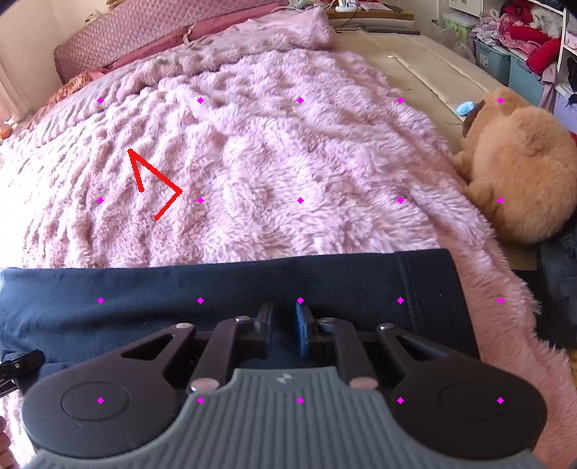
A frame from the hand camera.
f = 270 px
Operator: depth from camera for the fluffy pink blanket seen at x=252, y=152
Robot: 0.285 m
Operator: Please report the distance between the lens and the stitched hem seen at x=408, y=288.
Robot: 0.141 m
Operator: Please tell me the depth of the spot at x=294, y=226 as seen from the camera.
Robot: 0.207 m
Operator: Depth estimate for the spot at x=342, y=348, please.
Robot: 0.074 m
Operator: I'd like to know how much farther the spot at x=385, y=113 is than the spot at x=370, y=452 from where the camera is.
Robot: 0.275 m
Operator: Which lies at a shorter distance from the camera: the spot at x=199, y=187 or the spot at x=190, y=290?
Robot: the spot at x=190, y=290
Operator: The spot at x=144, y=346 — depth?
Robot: 0.072 m
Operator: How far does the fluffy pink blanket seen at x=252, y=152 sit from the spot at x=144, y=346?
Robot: 0.251 m
